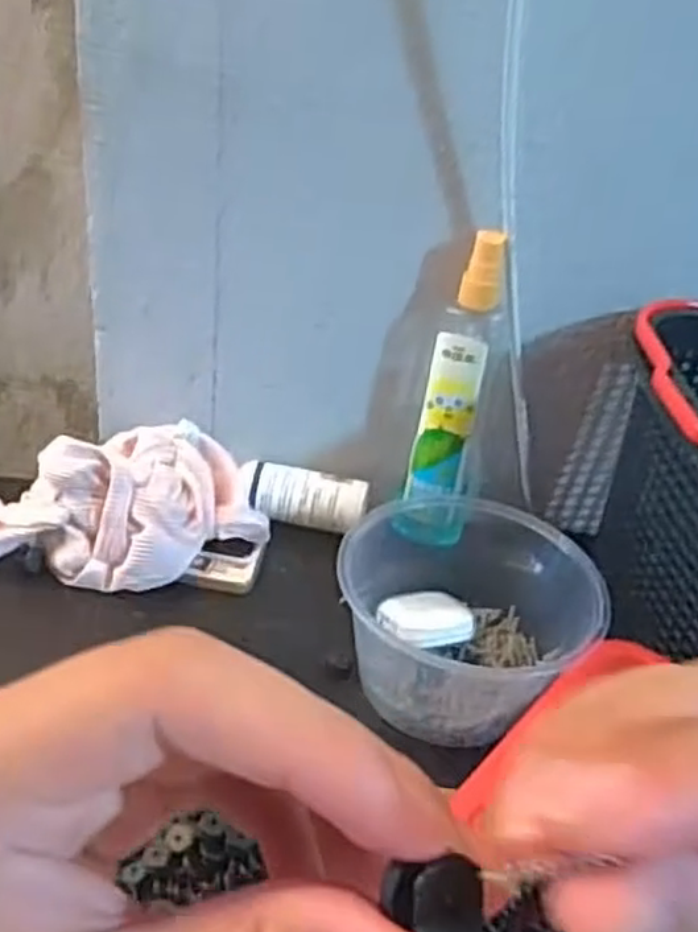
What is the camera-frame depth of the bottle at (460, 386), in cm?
60.8
